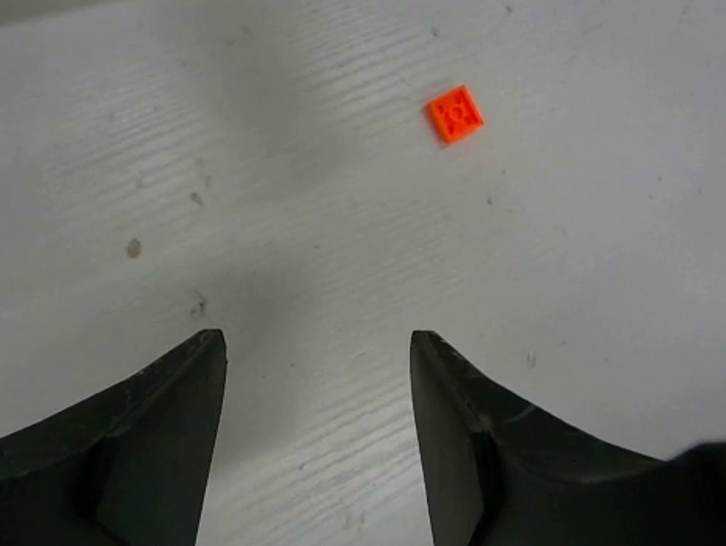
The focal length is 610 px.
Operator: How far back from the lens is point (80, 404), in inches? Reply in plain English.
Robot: Measured from the camera, point (80, 404) is 3.7 inches away.
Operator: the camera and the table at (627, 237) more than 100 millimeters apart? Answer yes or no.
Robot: yes
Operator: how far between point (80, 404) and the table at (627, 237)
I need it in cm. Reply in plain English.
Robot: As the crow flies, point (80, 404) to the table at (627, 237) is 21.2 centimeters.
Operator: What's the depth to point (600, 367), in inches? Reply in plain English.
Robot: Point (600, 367) has a depth from the camera of 9.2 inches.
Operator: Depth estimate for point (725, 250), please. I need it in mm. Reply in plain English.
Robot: Relative to the camera, point (725, 250) sits at a depth of 258 millimeters.
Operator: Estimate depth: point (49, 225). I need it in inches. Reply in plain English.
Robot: Seen from the camera, point (49, 225) lies at a depth of 6.9 inches.
